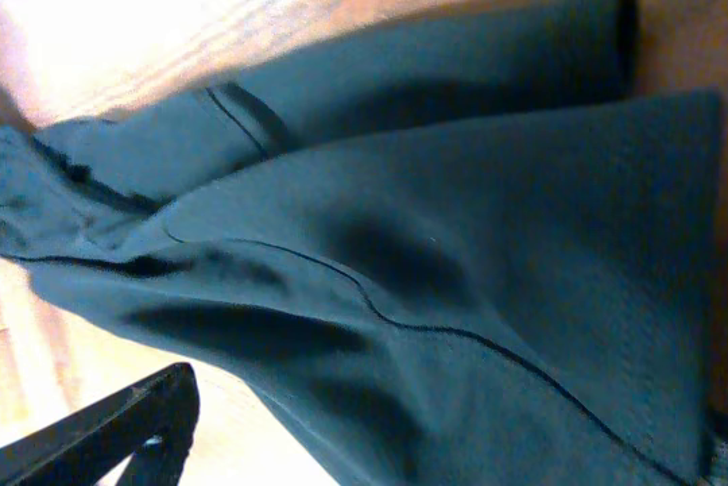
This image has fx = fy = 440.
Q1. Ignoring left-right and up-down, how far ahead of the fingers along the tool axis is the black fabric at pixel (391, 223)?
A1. About 2.8 centimeters

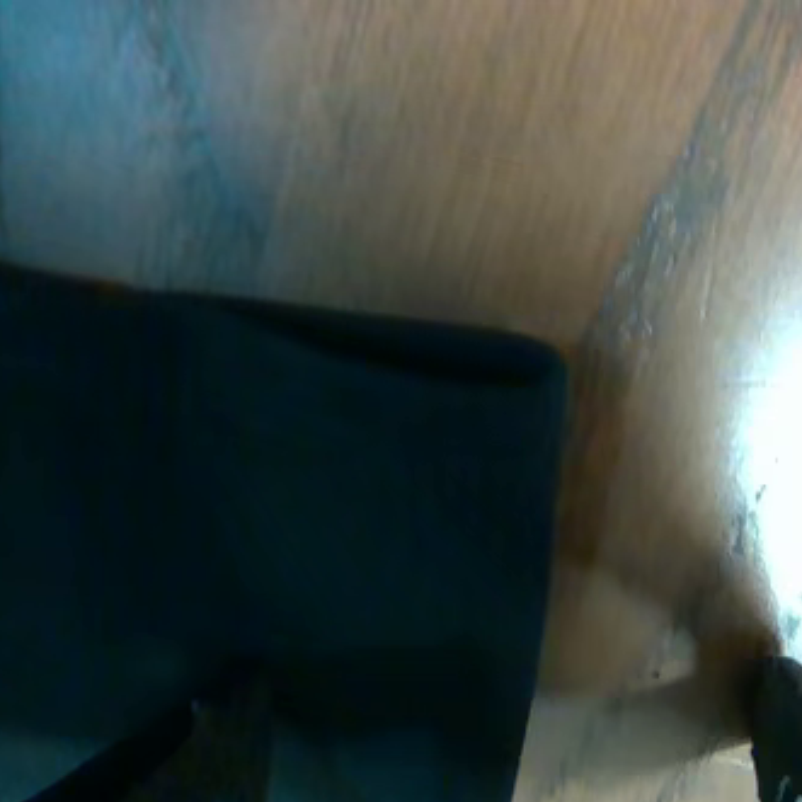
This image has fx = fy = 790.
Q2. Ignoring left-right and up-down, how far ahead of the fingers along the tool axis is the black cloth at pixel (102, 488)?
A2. About 0.6 centimeters

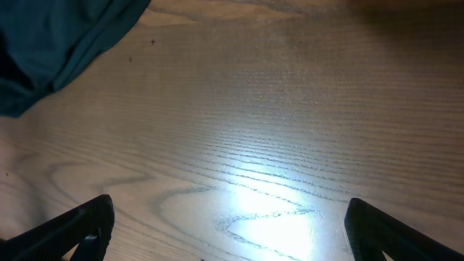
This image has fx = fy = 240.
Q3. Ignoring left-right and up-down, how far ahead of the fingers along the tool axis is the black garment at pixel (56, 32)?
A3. About 24.9 centimeters

